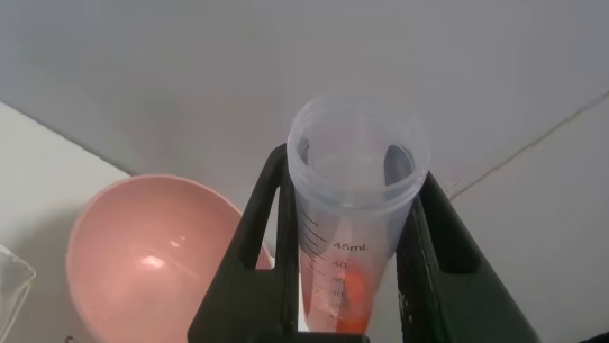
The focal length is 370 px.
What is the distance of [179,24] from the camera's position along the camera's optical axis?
0.265 metres

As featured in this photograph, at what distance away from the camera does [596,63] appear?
26.9cm

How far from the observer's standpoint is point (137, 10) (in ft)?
0.854

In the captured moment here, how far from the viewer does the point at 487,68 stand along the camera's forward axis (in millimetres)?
274

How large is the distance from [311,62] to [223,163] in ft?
0.415

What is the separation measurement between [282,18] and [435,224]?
8.40 inches

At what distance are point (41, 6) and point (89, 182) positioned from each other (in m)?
0.139

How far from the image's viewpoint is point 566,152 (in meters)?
0.315

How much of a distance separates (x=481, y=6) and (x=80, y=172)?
1.129 ft

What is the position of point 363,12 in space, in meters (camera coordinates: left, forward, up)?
(-0.042, 0.255, 0.111)

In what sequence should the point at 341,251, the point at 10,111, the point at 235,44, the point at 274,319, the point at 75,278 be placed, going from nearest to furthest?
the point at 274,319 → the point at 341,251 → the point at 75,278 → the point at 235,44 → the point at 10,111

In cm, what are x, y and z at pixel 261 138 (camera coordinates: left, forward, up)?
(3.8, 32.2, 2.8)

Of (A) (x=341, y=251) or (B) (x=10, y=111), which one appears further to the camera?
(B) (x=10, y=111)

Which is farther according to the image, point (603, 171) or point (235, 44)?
point (603, 171)

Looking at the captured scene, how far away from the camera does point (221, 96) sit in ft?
0.978

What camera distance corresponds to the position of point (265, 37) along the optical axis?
0.268 m

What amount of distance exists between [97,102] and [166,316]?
183mm

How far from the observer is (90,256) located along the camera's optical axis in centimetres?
23.2

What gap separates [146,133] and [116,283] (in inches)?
5.11

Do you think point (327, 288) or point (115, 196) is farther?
point (115, 196)

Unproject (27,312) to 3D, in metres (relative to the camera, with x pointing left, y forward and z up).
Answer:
(0.179, 0.238, -0.091)

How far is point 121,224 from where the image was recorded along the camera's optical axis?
0.264m

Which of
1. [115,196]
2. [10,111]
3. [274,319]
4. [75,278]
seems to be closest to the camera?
[274,319]
